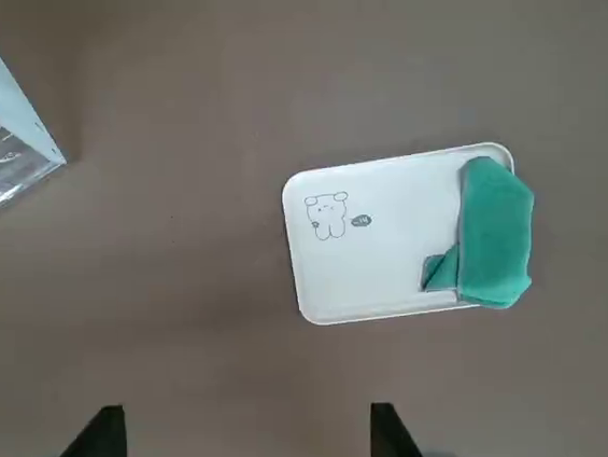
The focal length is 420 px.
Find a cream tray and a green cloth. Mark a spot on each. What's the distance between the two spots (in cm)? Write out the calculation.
Cream tray: at (381, 253), depth ~ 59.0 cm
Green cloth: at (491, 246), depth ~ 54.7 cm
Difference across the image ~ 13.5 cm
Depth difference = 59.0 - 54.7 = 4.3 cm
Total distance = sqrt(difference across the image**2 + depth difference**2) = sqrt(13.5**2 + 4.3**2) = 14.2 cm
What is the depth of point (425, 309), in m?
0.598
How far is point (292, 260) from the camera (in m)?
0.600
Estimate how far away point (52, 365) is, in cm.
67.2
